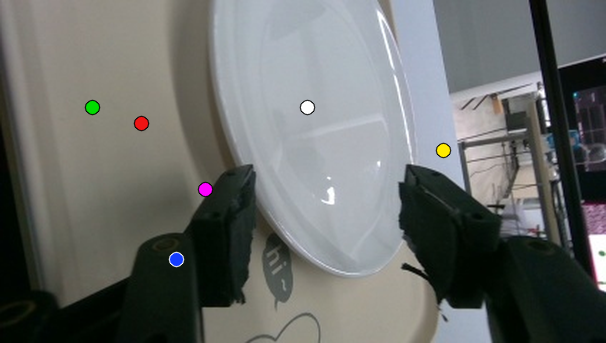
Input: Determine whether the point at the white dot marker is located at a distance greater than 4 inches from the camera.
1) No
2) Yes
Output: 2)
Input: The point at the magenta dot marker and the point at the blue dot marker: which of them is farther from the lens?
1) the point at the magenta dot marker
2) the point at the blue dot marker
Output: 1)
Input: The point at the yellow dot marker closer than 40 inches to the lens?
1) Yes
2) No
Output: 1)
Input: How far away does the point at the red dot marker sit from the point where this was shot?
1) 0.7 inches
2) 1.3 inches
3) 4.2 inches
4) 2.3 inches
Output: 3)
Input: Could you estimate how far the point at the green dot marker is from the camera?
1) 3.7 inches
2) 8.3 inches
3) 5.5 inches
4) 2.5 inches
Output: 1)
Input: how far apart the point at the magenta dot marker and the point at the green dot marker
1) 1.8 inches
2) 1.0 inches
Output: 1)
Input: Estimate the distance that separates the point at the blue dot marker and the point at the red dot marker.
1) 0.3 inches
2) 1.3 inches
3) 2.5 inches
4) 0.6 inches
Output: 3)
